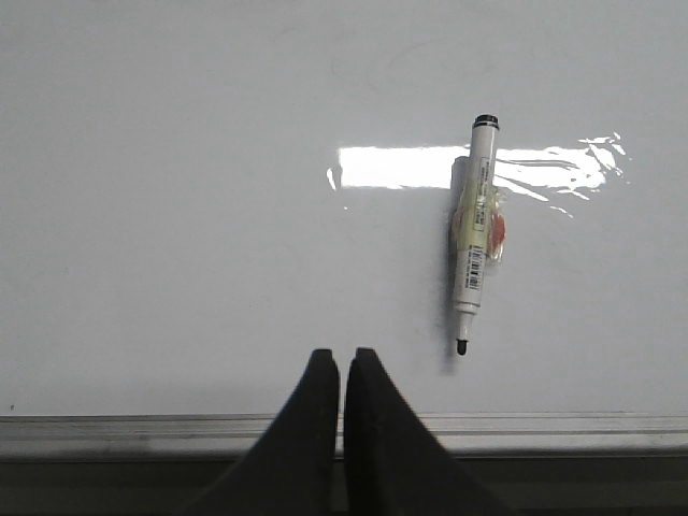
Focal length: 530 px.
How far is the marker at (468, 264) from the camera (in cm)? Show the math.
Real size: about 13.2 cm
Endpoints: (461, 354), (482, 115)
Size in pixels = sqrt((482 - 461)^2 + (354 - 115)^2) = 240 px
Distance from the camera = focal length * real size / size in pixels = 530 * 13.2 / 240 = 29.1 cm
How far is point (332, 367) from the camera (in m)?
0.103
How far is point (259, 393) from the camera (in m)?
0.275
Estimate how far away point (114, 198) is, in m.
0.299
